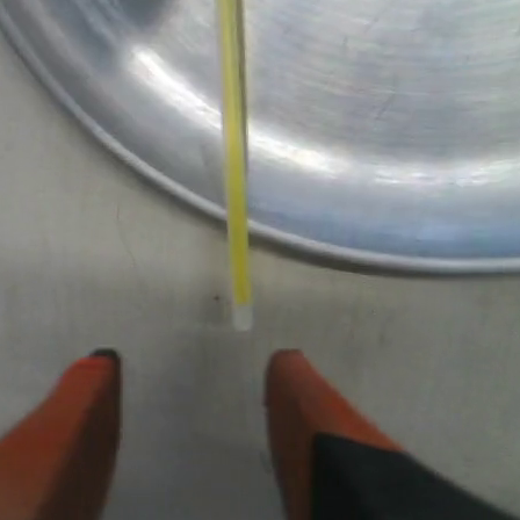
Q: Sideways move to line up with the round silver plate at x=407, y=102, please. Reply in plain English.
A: 52 millimeters to the right.
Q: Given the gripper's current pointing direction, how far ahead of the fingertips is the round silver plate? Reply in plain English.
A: Something like 43 millimeters.
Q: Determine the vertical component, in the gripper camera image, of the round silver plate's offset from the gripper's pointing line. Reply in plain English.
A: Approximately 54 millimeters up.
